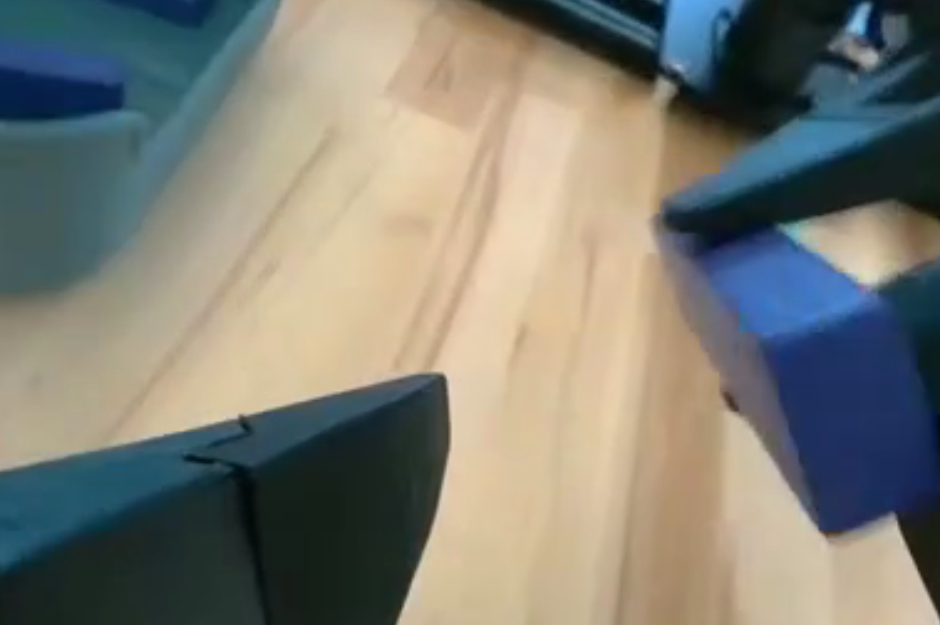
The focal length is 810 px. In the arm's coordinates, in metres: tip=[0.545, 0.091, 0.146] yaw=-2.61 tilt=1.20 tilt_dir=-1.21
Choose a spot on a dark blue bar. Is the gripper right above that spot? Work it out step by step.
Dark blue bar: pixel (804, 375)
Going straight down, the gripper lands at: (662, 412)
Gap right in the image: about 0.004 m
Gap up in the image: about -0.011 m, after correcting for the viewing angle (in raw pixels, the point is above the landing spot)
Image right, in the arm's axes = (cos(yaw), sin(yaw)) = (cos(-2.61), sin(-2.61)) = (-0.862, -0.507)
Image up, in the arm's axes = (-sin(yaw), cos(yaw)) = (0.507, -0.862)
Move = gap right * image right + gap up * image up = 0.004 * (-0.862, -0.507) + (-0.011) * (0.507, -0.862) = (-0.009, 0.007) m
Goal = tip + move = (0.545, 0.091) + (-0.009, 0.007) = (0.536, 0.098) m
Length of the move = sqrt((-0.009)^2 + 0.007^2) = 0.011 m
Lined up (within 0.02 m)? 0.011 < 0.02, so yes
